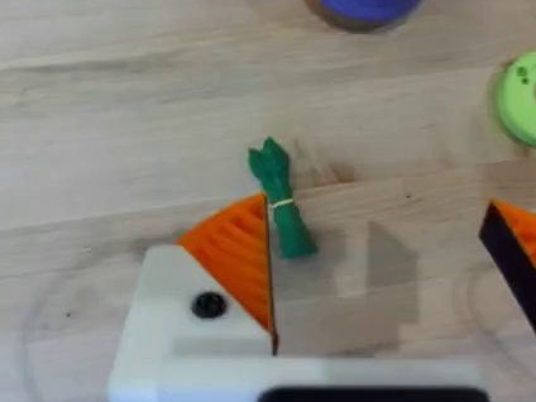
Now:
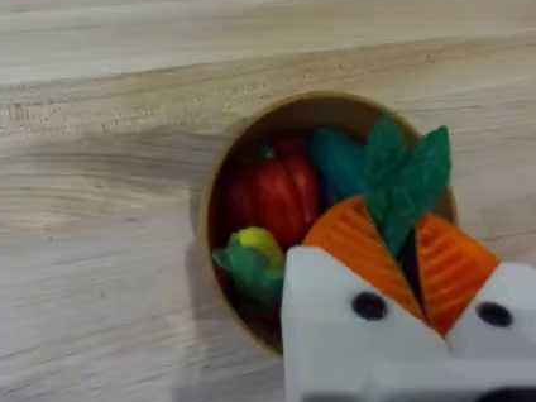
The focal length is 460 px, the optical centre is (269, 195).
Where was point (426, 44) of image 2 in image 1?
out of view
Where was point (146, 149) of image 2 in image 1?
out of view
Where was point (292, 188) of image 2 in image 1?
out of view
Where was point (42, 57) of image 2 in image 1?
out of view
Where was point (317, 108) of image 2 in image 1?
out of view
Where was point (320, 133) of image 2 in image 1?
out of view
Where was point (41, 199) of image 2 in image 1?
out of view
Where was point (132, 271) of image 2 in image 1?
out of view
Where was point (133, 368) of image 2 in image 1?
[246, 53]
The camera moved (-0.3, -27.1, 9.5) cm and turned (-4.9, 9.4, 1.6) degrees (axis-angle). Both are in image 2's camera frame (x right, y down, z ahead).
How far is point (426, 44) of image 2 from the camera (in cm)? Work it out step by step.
Match in image 1: out of view, so can't triangulate
Depth by eye ~ 36.5 cm
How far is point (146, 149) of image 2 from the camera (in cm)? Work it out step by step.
Match in image 1: out of view, so can't triangulate
Depth by eye ~ 30.8 cm
